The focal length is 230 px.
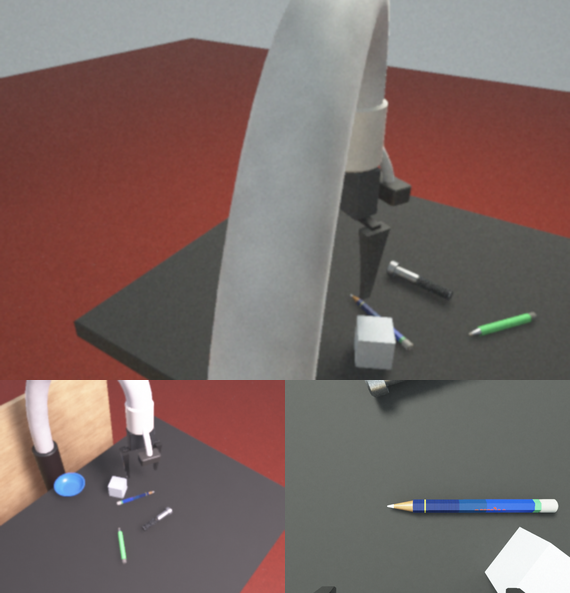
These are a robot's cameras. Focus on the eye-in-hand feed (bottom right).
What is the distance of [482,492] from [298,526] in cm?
14.0

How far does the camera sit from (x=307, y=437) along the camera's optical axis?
0.172 m

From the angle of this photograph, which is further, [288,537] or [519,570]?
[288,537]

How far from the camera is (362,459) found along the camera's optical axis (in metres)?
0.173

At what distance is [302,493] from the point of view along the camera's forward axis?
173 millimetres

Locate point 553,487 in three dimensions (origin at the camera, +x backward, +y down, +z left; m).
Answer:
(-0.175, 0.001, -0.095)

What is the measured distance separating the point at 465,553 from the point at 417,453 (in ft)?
0.277

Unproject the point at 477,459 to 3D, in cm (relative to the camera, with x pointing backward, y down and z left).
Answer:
(-17.3, -2.1, -3.8)

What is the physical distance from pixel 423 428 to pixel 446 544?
0.089 m

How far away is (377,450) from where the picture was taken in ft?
0.566

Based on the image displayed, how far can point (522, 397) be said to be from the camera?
17.2 centimetres

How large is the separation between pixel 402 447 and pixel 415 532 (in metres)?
0.065

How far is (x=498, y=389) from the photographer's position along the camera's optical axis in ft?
0.563

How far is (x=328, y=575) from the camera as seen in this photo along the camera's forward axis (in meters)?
0.176

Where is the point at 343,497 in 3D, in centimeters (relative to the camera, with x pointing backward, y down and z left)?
(-17.4, 0.8, 6.3)

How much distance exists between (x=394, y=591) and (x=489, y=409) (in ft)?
0.512

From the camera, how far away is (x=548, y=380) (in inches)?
6.76

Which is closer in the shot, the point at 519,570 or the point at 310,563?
the point at 519,570

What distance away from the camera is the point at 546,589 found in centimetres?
13.3

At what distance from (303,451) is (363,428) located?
0.048 m
